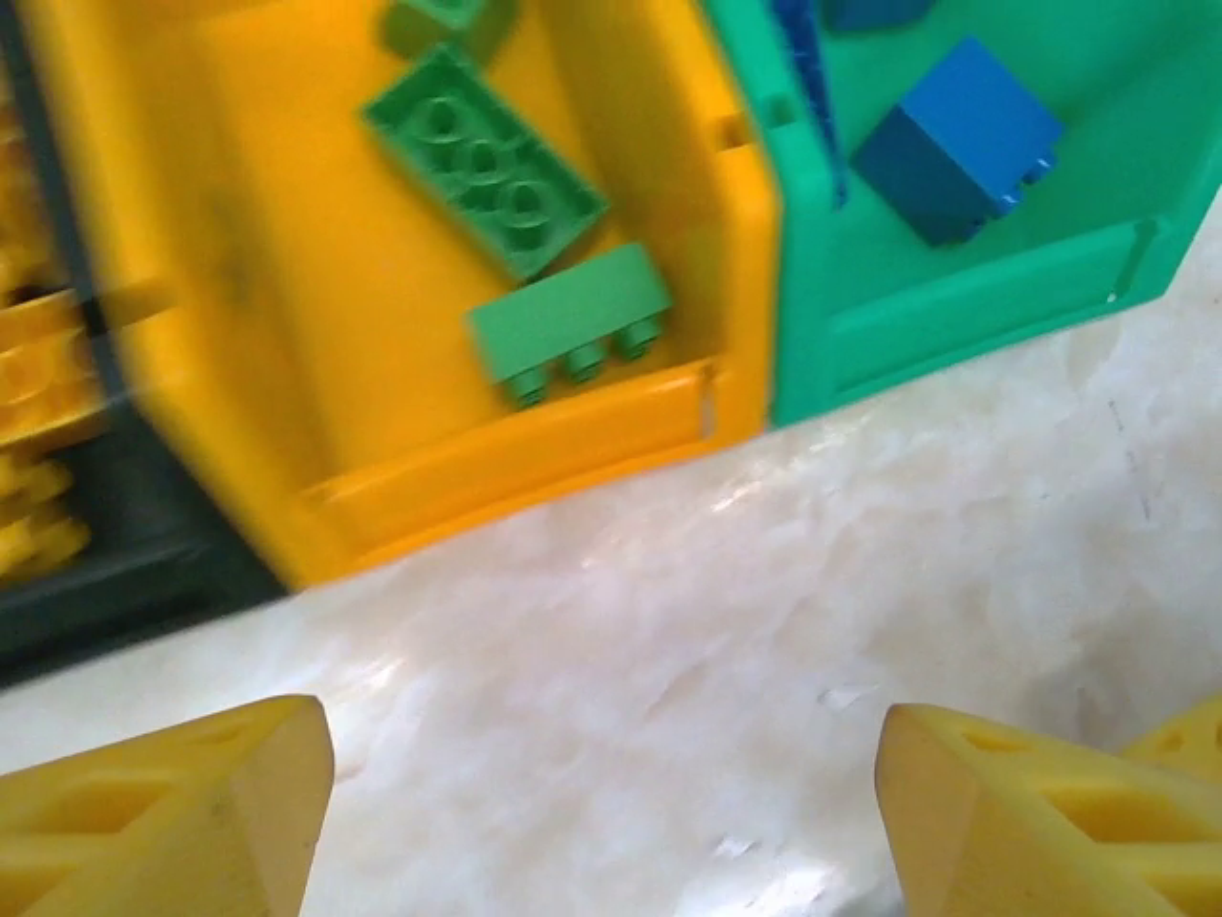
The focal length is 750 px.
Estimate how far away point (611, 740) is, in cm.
21.0
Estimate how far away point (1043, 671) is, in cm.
22.3
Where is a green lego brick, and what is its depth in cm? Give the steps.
Position in the image: (443, 125)
Edge pixels: (403, 81), (566, 248)
Span in the image = sqrt((566 - 403)^2 + (248 - 81)^2) = 233 px
True span: about 6.3 cm
Depth = focal length * true span / span in the image = 750 * 6.3 / 233 = 20.3 cm
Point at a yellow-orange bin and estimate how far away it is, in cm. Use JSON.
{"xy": [291, 291], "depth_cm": 21.0}
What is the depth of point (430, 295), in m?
0.214
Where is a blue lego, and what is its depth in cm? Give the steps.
Position in the image: (951, 157)
Edge pixels: (906, 95), (1017, 206)
Span in the image = sqrt((1017 - 906)^2 + (206 - 95)^2) = 157 px
True span: about 4.3 cm
Depth = focal length * true span / span in the image = 750 * 4.3 / 157 = 20.5 cm
